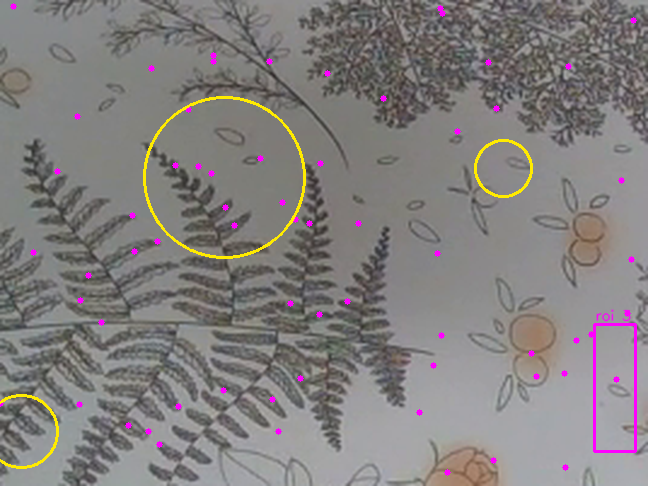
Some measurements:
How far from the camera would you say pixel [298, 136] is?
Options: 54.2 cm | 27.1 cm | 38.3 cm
27.1 cm

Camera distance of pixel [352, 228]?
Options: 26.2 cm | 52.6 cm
26.2 cm

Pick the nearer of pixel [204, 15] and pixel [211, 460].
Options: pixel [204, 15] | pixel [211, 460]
pixel [211, 460]

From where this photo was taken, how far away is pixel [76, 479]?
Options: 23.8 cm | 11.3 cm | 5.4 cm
23.8 cm

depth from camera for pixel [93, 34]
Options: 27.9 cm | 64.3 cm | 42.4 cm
27.9 cm

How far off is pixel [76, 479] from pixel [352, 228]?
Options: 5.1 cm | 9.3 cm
9.3 cm

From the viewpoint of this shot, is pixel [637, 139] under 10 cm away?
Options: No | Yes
No

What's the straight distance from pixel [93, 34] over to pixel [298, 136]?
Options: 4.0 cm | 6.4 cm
6.4 cm

